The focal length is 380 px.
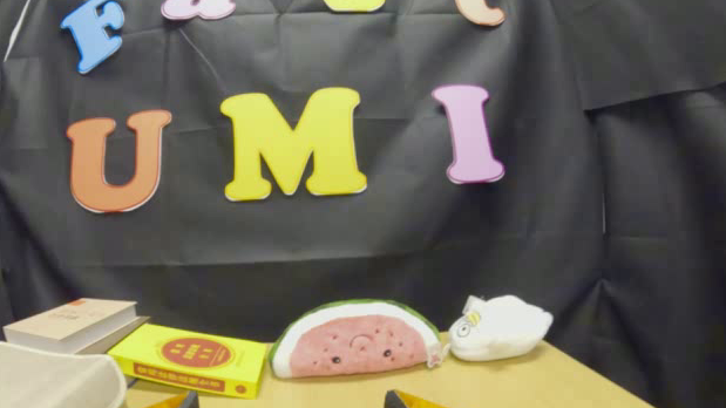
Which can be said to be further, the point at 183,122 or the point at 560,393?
the point at 183,122

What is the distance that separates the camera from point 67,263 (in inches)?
32.45

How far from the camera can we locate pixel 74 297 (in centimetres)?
81.6

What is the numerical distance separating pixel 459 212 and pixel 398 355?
1.632ft

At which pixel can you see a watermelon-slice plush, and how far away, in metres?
(357, 341), 0.594 metres

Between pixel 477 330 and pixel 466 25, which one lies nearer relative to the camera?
pixel 477 330

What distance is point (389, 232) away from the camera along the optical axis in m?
0.94

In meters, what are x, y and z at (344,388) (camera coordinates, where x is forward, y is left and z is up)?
(0.552, 0.020, -0.345)

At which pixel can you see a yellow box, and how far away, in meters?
[189,359], 0.532 meters

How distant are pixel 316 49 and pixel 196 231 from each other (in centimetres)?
66.8

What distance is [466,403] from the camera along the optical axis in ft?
1.56

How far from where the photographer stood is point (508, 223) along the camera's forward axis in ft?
3.19

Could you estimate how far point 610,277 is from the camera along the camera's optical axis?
0.89 meters

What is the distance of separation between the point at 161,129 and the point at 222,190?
0.29 m

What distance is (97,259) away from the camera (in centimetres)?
85.2

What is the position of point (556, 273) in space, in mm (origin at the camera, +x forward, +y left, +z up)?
(956, -558, -212)

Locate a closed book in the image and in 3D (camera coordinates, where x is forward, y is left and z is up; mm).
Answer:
(72, 323), at (515, 534, -251)

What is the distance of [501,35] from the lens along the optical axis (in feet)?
3.36

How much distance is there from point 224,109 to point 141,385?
807 mm

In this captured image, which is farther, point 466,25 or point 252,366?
point 466,25

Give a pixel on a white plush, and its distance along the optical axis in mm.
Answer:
(497, 327), 569 mm
